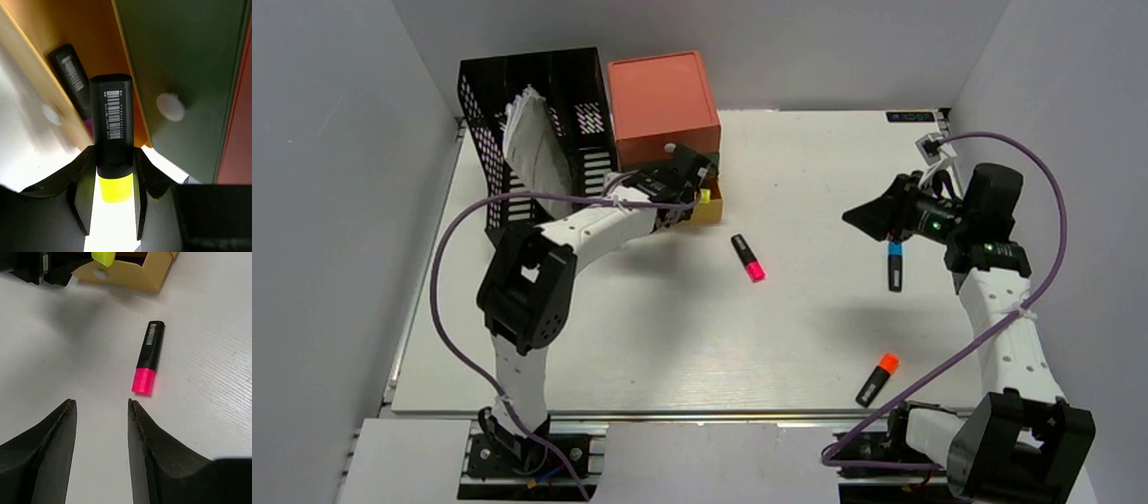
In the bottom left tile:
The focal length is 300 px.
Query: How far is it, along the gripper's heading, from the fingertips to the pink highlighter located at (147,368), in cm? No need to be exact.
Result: roughly 17 centimeters
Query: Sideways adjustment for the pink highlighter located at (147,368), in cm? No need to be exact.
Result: 5 centimeters right
